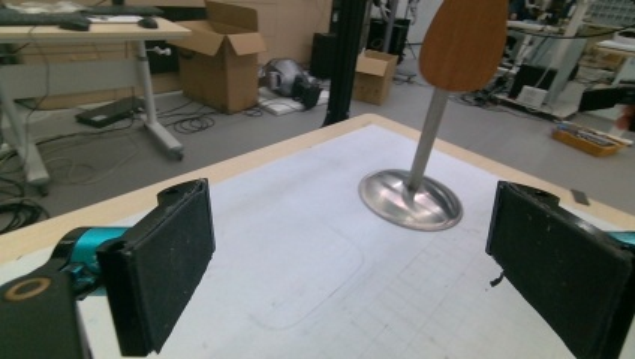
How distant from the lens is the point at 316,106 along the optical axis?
2556mm

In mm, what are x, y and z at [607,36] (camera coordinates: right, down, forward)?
(2883, -1403, 3195)

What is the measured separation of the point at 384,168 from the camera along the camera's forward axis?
535 mm

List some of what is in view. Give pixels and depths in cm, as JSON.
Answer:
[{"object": "spatula blade", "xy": [462, 41], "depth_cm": 30.7}]

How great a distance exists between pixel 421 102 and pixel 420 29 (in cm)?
248.9

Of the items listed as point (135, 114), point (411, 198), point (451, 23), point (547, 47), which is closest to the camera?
point (451, 23)

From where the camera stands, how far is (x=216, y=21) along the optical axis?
7.555ft

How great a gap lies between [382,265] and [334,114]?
120.6 cm

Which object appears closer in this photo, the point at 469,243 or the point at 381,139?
the point at 469,243

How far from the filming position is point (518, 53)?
4777mm

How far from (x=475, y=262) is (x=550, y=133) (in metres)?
2.964

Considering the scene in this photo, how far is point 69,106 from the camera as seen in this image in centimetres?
207.7

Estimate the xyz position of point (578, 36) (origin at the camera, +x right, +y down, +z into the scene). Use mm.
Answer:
(2404, -1297, 2946)

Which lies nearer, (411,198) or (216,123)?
(411,198)

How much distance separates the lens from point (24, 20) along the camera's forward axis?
1.123 meters

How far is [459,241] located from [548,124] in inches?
124.79

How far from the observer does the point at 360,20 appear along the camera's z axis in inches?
50.63

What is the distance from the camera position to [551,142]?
8.248 feet
